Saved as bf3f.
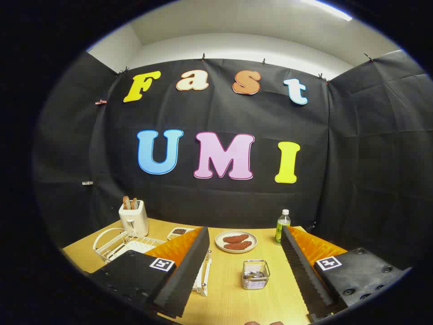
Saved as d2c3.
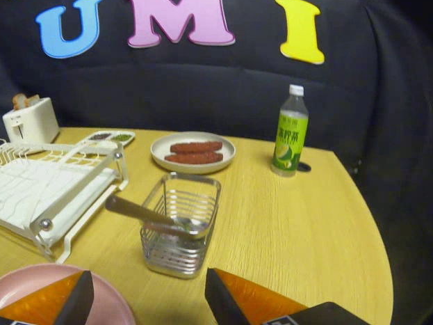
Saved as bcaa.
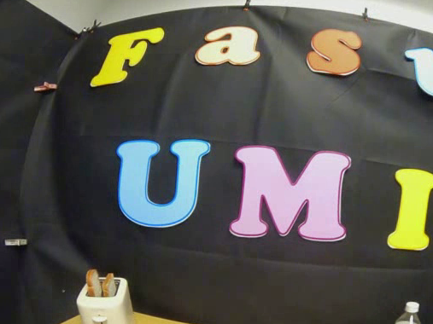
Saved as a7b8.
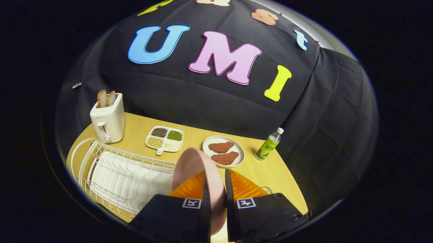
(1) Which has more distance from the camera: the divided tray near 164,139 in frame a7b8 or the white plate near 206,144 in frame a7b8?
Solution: The white plate
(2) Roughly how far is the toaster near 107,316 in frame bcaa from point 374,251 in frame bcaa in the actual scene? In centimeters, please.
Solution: 75.6cm
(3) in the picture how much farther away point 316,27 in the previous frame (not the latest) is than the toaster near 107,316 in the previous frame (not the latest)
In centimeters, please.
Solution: 43.1cm
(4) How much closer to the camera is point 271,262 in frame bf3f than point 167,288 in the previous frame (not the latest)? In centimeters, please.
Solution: 34.3cm
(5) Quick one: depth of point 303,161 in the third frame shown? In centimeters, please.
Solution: 78.0cm
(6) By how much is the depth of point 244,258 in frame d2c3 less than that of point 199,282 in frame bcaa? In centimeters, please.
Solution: 46.6cm
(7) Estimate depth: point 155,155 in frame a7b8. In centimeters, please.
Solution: 33.6cm
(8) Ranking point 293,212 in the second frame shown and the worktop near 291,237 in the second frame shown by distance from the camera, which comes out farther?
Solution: Point 293,212 in the second frame shown
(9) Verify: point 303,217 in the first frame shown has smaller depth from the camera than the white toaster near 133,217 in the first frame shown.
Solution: No
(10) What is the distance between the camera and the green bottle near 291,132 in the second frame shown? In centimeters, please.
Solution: 44.4cm
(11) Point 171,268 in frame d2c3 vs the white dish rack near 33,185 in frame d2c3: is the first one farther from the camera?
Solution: No
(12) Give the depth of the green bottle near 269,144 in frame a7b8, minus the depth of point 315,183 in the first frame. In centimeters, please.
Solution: -38.1cm
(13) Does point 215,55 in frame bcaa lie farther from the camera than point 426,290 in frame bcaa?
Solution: Yes
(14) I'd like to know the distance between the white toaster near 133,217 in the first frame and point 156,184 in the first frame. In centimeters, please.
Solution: 30.5cm
